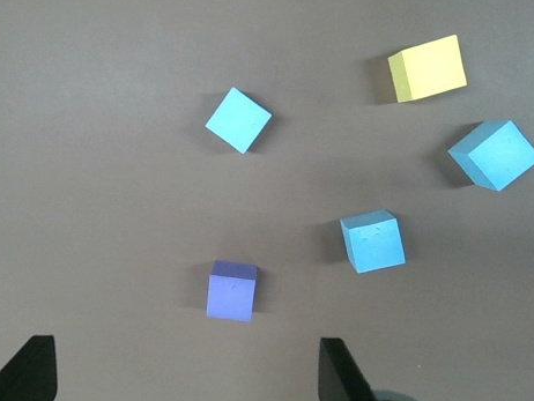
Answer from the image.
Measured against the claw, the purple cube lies right.
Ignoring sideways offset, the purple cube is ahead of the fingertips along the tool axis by forty-two centimetres.
